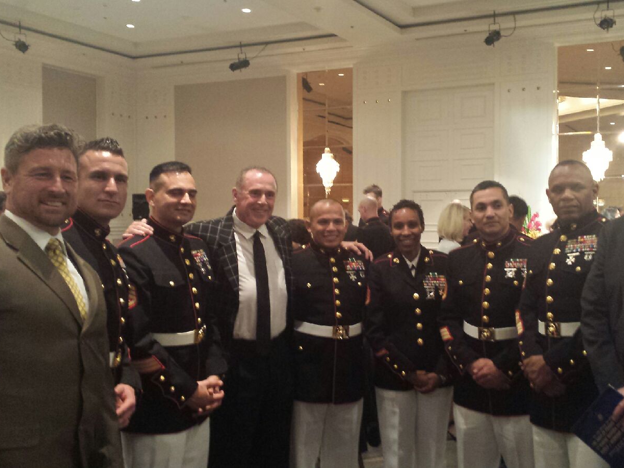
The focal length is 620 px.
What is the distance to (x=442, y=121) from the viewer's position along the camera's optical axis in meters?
9.57

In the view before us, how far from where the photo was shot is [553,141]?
28.9 ft

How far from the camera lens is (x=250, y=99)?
1112 centimetres

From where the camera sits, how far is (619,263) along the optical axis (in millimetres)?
2115

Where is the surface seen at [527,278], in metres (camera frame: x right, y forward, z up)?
(0.94, 2.67, -0.20)

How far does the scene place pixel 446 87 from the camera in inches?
373

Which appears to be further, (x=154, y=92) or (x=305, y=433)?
(x=154, y=92)

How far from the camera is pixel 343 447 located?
9.95 feet

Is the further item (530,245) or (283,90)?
(283,90)

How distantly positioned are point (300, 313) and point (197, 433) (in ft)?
2.58

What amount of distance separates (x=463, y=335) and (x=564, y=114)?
25.6 feet

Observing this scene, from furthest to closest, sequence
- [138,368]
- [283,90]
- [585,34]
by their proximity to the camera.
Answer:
[283,90]
[585,34]
[138,368]

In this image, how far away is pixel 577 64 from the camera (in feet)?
30.4

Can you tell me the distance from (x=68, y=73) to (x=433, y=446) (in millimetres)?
10223

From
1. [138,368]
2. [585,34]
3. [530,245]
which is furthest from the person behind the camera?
[585,34]

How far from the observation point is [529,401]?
2.69 metres

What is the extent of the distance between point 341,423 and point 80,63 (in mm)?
9764

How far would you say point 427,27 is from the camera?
897cm

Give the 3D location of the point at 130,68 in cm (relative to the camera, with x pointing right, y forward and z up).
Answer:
(-337, 1180, 308)

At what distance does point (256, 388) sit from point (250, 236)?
0.72m

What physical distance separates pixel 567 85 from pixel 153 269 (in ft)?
28.7

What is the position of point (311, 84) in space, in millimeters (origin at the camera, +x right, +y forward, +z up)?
(-9, 11360, 2724)
